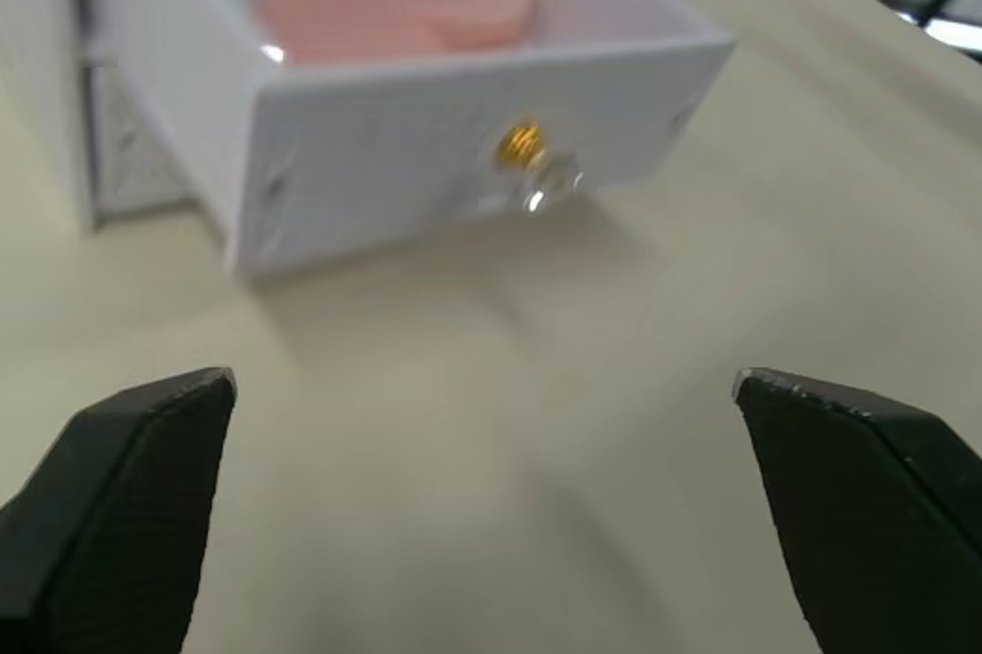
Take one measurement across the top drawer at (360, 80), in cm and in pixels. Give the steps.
True size ≈ 16.5 cm
Edge pixels: (124, 80), (711, 80)
Size in the image = 711 - 124 = 587 px
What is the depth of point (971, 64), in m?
0.632
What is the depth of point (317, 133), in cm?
14.7
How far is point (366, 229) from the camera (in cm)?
17.5
